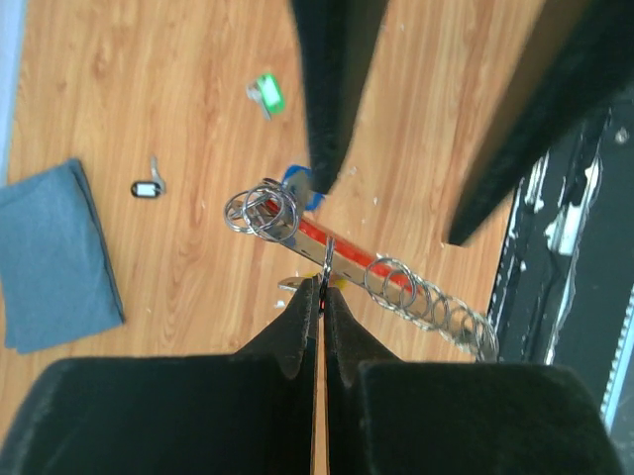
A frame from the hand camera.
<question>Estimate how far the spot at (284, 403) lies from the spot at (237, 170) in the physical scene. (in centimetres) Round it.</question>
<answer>45cm.</answer>
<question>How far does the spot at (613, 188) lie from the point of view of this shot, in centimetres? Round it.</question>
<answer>36cm.</answer>
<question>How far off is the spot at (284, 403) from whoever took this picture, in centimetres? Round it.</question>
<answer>5cm.</answer>
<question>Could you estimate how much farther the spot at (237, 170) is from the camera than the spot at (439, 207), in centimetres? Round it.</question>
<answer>7cm.</answer>
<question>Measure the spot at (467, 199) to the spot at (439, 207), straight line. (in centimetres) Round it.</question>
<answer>34cm.</answer>
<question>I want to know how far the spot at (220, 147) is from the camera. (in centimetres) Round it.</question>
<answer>48cm.</answer>
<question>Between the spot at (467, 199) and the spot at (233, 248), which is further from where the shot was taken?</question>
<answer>The spot at (233, 248).</answer>
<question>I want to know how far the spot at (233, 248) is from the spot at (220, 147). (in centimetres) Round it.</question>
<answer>13cm.</answer>
